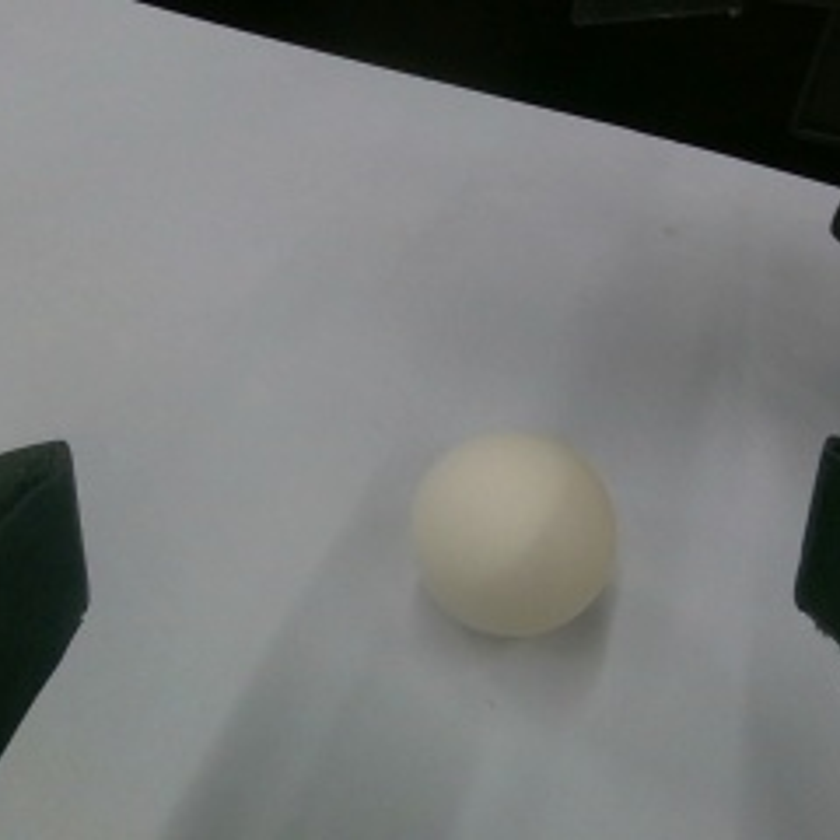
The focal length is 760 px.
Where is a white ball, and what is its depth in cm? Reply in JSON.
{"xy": [509, 516], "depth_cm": 13.7}
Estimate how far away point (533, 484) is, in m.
0.140
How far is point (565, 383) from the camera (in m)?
0.222
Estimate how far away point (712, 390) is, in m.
0.226
